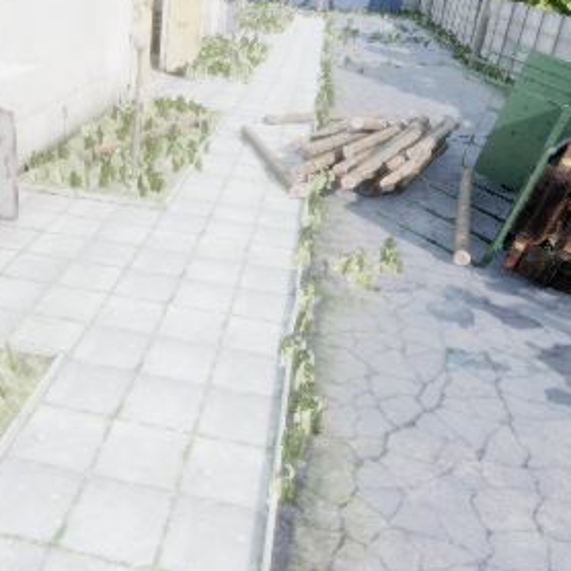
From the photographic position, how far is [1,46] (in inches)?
508

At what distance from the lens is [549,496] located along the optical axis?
8.20 meters

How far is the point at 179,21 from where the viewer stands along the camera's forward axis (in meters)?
28.0

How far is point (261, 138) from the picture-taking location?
812 inches

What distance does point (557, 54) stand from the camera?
99.8 ft

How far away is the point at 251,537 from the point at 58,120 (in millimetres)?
13533

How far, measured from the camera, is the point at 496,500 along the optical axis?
314 inches

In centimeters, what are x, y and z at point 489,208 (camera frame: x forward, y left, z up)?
(1731, -490, 197)

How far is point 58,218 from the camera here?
512 inches

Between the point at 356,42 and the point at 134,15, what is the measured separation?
27164mm

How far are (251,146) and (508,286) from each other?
922 cm

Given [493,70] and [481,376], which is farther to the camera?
[493,70]

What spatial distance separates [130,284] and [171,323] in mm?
1399

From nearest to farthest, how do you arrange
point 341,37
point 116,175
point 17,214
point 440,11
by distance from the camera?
1. point 17,214
2. point 116,175
3. point 341,37
4. point 440,11

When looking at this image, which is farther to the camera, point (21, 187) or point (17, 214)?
point (21, 187)

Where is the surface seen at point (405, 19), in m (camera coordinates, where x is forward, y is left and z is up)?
(67.25, -11.39, 26.63)

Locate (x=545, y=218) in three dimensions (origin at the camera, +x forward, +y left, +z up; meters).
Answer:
(12.78, -4.56, 1.25)

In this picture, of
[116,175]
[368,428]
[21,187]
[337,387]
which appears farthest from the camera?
[116,175]

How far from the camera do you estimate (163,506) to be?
6.91m

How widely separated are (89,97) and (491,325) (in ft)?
44.0

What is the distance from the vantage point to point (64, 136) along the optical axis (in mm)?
17487

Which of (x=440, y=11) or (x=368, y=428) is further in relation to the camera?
(x=440, y=11)

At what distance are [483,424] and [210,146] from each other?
40.9 feet
